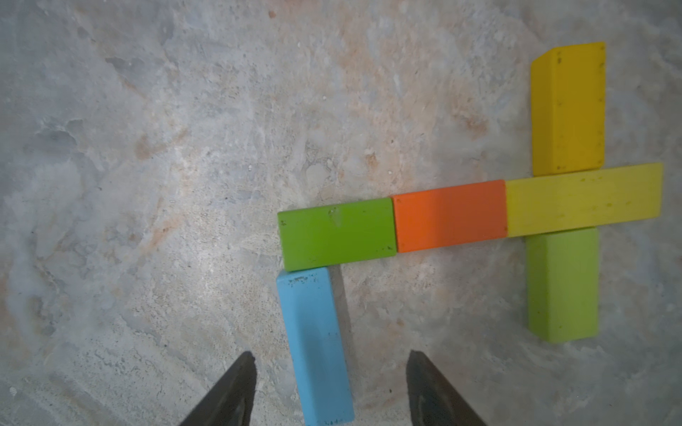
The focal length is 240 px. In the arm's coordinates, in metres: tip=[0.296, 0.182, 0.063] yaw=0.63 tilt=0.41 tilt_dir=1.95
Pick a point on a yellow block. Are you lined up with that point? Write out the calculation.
Yellow block: at (612, 196)
Spot straight below the gripper: (325, 319)
Offset right in the picture ≈ 0.170 m
Offset up in the picture ≈ 0.065 m
Picture right, in the arm's axes = (cos(yaw), sin(yaw)) = (cos(0.63), sin(0.63)) = (0.808, 0.589)
Picture up, in the arm's axes = (-sin(yaw), cos(yaw)) = (-0.589, 0.808)
Move = offset right · picture right + offset up · picture up = 0.170 · (0.808, 0.589) + 0.065 · (-0.589, 0.808) = (0.099, 0.153) m
Target = tip + move = (0.296, 0.182) + (0.099, 0.153) = (0.395, 0.335) m
Distance to move = √(0.099² + 0.153²) = 0.182 m
Lined up (within 0.02 m)? 0.182 ≥ 0.02, so no
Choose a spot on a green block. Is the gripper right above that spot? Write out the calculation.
Green block: at (346, 233)
Spot straight below the gripper: (325, 319)
Offset right in the picture ≈ 0.012 m
Offset up in the picture ≈ 0.045 m
Picture right, in the arm's axes = (cos(yaw), sin(yaw)) = (cos(0.63), sin(0.63)) = (0.808, 0.589)
Picture up, in the arm's axes = (-sin(yaw), cos(yaw)) = (-0.589, 0.808)
Move = offset right · picture right + offset up · picture up = 0.012 · (0.808, 0.589) + 0.045 · (-0.589, 0.808) = (-0.017, 0.043) m
Target = tip + move = (0.296, 0.182) + (-0.017, 0.043) = (0.279, 0.225) m
Distance to move = √((-0.017)² + 0.043²) = 0.046 m
Lined up (within 0.02 m)? 0.046 ≥ 0.02, so no
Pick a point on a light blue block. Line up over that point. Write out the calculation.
Light blue block: at (304, 287)
Spot straight below the gripper: (325, 319)
Offset right in the picture ≈ -0.011 m
Offset up in the picture ≈ 0.017 m
Picture right, in the arm's axes = (cos(yaw), sin(yaw)) = (cos(0.63), sin(0.63)) = (0.808, 0.589)
Picture up, in the arm's axes = (-sin(yaw), cos(yaw)) = (-0.589, 0.808)
Move = offset right · picture right + offset up · picture up = -0.011 · (0.808, 0.589) + 0.017 · (-0.589, 0.808) = (-0.019, 0.007) m
Target = tip + move = (0.296, 0.182) + (-0.019, 0.007) = (0.277, 0.189) m
Distance to move = √((-0.019)² + 0.007²) = 0.02025 m
Lined up to begin with (within 0.02 m)? 0.02025 ≥ 0.02, so no
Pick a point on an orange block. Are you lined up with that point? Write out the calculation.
Orange block: at (455, 215)
Spot straight below the gripper: (325, 319)
Offset right in the picture ≈ 0.072 m
Offset up in the picture ≈ 0.054 m
Picture right, in the arm's axes = (cos(yaw), sin(yaw)) = (cos(0.63), sin(0.63)) = (0.808, 0.589)
Picture up, in the arm's axes = (-sin(yaw), cos(yaw)) = (-0.589, 0.808)
Move = offset right · picture right + offset up · picture up = 0.072 · (0.808, 0.589) + 0.054 · (-0.589, 0.808) = (0.026, 0.086) m
Target = tip + move = (0.296, 0.182) + (0.026, 0.086) = (0.322, 0.268) m
Distance to move = √(0.026² + 0.086²) = 0.090 m
Lined up (within 0.02 m)? 0.090 ≥ 0.02, so no
